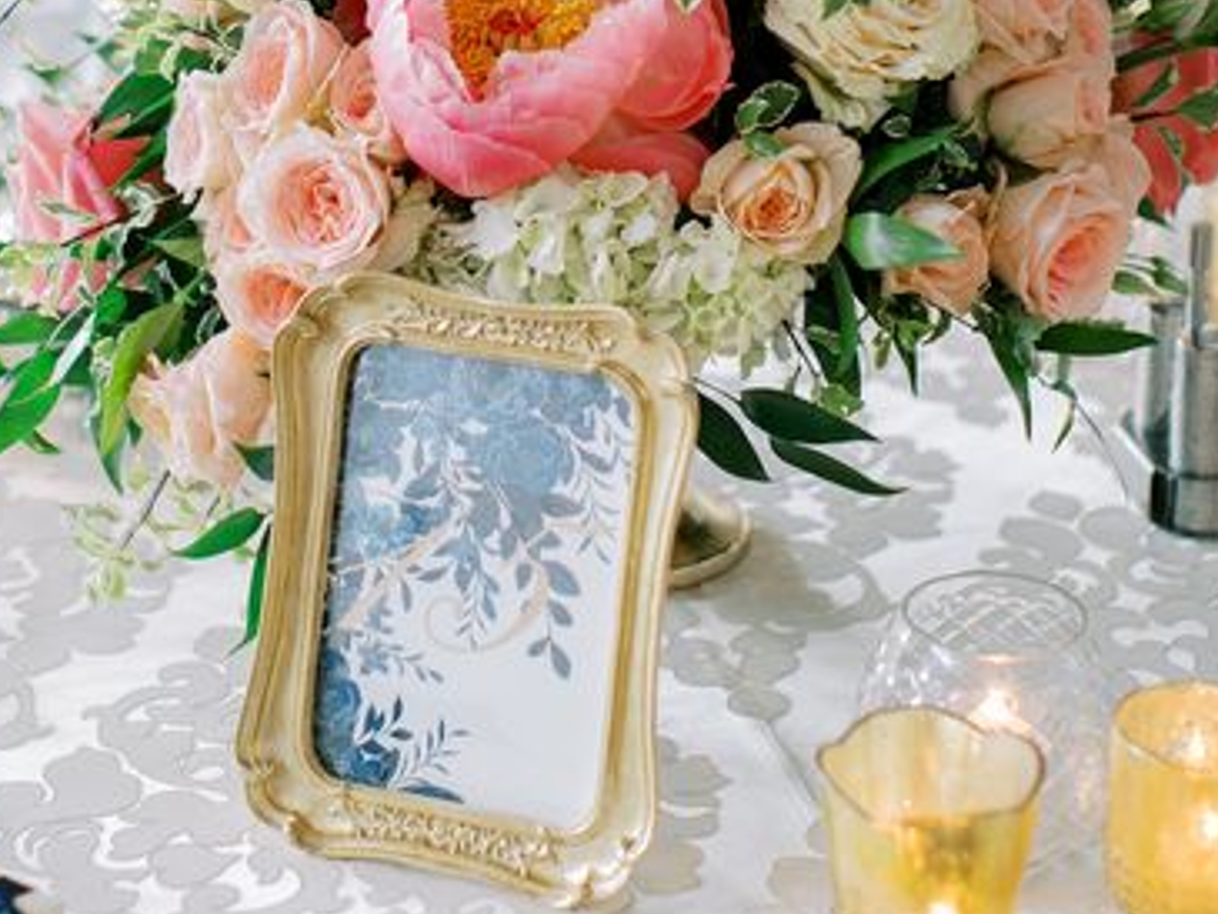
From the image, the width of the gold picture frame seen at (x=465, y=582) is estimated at 11 centimetres.
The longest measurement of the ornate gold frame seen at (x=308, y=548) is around 16 centimetres.
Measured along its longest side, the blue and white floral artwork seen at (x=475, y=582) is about 13 centimetres.
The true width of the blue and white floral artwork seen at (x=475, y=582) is 8 centimetres.
